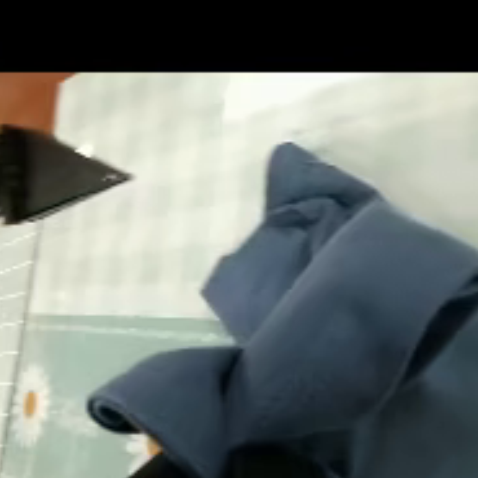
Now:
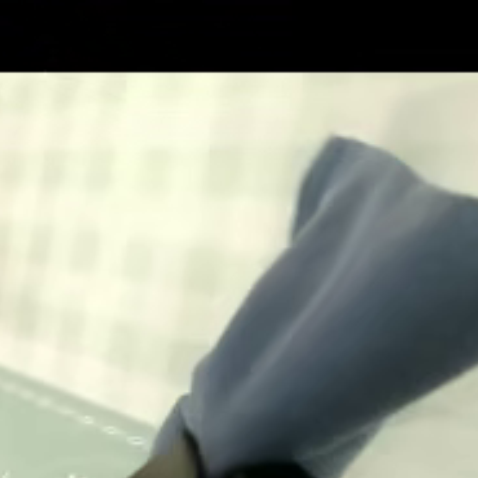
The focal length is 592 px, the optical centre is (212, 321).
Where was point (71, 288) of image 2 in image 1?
[147, 220]
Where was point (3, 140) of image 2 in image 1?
[97, 124]
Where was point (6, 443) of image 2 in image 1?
[87, 372]
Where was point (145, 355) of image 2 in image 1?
[209, 254]
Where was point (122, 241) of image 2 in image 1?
[191, 168]
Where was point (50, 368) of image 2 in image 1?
[127, 294]
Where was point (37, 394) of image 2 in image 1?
[115, 319]
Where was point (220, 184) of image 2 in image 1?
[272, 93]
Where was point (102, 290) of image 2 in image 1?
[173, 214]
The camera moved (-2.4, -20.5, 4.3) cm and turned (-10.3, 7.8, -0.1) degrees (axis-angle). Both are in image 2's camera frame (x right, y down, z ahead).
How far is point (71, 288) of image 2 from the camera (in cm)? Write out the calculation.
In image 1: (147, 220)
Lens distortion: small
Without the rotation = (147, 220) rotated by (10.3, -7.8, 0.1) degrees = (58, 101)
Shift in y = 101 − 288 = -187 px
Pixels from centre = 101 − 321 = -220 px
Depth = (focal length × move down − pixels from centre × move ahead) ÷ shift = (592 × (-20.5) − (-220) × 4.3) ÷ (-187) = (-12136 − (-946)) ÷ (-187) = -11190 ÷ (-187) = 59.8 cm
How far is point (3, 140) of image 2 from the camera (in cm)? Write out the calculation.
In image 1: (97, 124)
Lens distortion: small
Without the rotation = (97, 124) rotated by (10.3, -7.8, 0.1) degrees = (-3, -14)
Shift in y = -14 − 140 = -154 px
Pixels from centre = -14 − 321 = -335 px
Depth = (focal length × move down − pixels from centre × move ahead) ÷ shift = (592 × (-20.5) − (-335) × 4.3) ÷ (-154) = (-12136 − (-1440.5)) ÷ (-154) = -10695.5 ÷ (-154) = 69.5 cm
